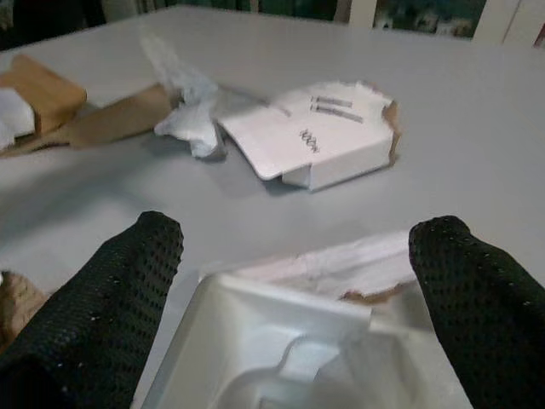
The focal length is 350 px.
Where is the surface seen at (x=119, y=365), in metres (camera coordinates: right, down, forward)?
(-0.029, 0.030, 0.064)

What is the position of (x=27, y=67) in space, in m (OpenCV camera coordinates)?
(-0.213, -0.119, 0.297)

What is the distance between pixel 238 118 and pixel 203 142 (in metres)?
0.03

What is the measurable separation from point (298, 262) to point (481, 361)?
0.279 feet

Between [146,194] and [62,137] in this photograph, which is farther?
[62,137]

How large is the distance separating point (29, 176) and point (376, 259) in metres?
0.22

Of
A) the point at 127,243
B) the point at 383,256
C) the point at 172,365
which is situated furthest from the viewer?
the point at 383,256

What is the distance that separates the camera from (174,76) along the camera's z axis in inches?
9.73

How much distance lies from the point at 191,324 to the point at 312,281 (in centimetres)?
5.3

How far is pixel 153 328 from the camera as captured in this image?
8.0 cm

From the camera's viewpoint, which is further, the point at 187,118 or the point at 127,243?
the point at 187,118

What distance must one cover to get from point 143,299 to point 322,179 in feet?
0.50

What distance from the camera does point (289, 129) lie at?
224mm

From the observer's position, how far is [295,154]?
20.6 centimetres

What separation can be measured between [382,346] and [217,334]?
0.06 m

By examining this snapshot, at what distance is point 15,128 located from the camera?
9.88 inches

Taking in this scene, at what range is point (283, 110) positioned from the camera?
0.24m

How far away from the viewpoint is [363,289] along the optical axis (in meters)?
0.14

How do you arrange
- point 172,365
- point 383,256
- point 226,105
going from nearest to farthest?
1. point 172,365
2. point 383,256
3. point 226,105

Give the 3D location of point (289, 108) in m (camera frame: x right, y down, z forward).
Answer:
(0.012, -0.068, 0.245)

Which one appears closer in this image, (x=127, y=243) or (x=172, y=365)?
(x=127, y=243)

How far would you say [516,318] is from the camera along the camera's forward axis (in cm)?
6.0

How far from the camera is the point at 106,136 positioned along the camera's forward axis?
25.8 centimetres
